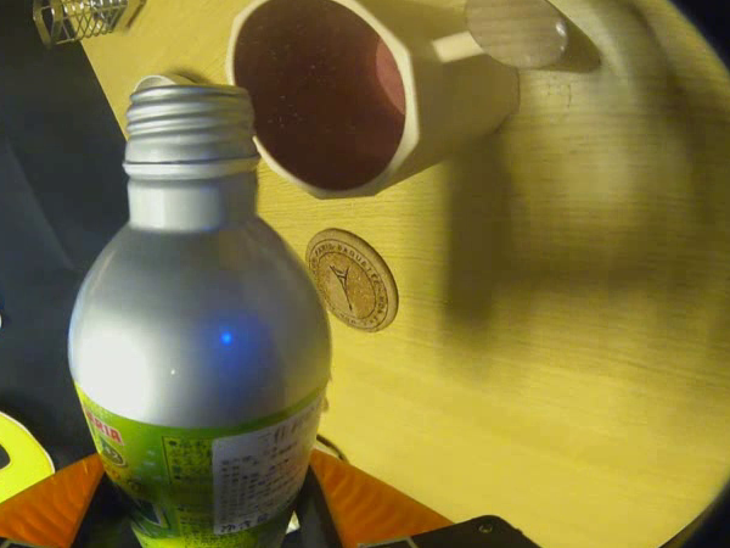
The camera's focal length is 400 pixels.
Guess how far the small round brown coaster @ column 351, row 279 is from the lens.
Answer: 31.6cm
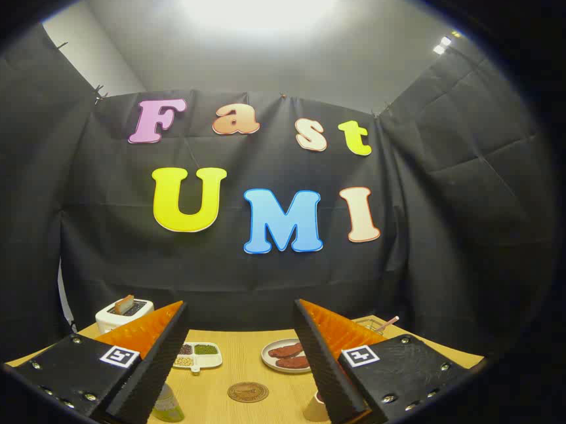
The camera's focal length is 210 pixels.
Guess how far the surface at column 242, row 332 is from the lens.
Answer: 64.2cm
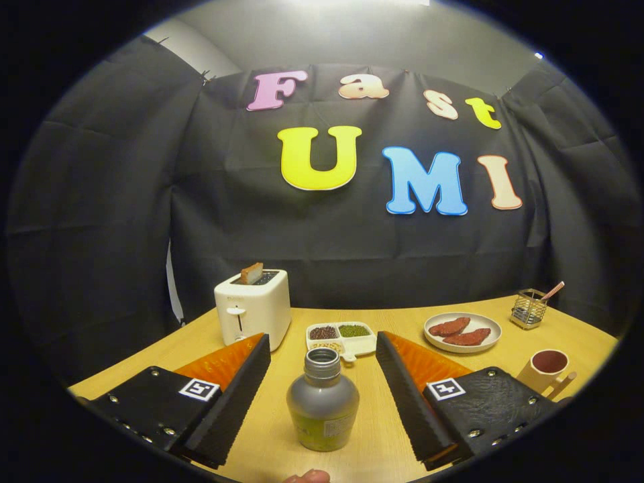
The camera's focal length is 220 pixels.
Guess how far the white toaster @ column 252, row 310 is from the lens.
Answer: 34.6cm
